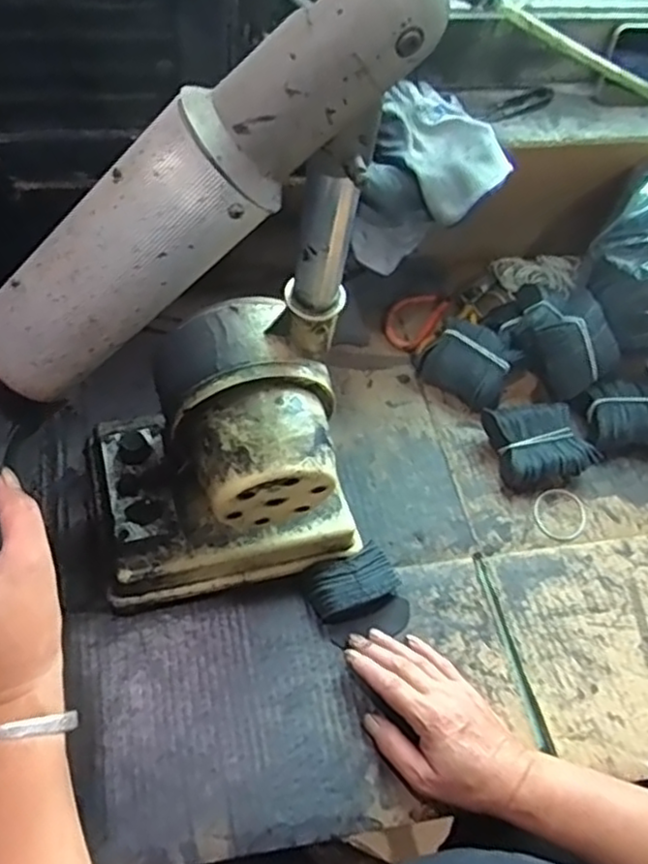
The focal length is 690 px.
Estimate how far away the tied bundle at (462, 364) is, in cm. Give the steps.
Endpoints: (421, 353), (500, 398)
True size ≈ 9.4 cm
Apparent size = √((500 − 421)² + (398 − 353)²) = 91 px
Distance from the camera = focal length × true size ÷ apparent size = 690 × 9.4 ÷ 91 = 71.3 cm
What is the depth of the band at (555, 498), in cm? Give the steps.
Endpoints: (531, 515), (588, 515)
True size ≈ 5.5 cm
Apparent size = 588 − 531 = 57 px
Distance from the camera = focal length × true size ÷ apparent size = 690 × 5.5 ÷ 57 = 66.6 cm
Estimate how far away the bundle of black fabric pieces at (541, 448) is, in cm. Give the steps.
Endpoints: (503, 484), (598, 450)
True size ≈ 9.9 cm
Apparent size = √((598 − 503)² + (484 − 450)²) = 101 px
Distance from the camera = focal length × true size ÷ apparent size = 690 × 9.9 ÷ 101 = 67.6 cm
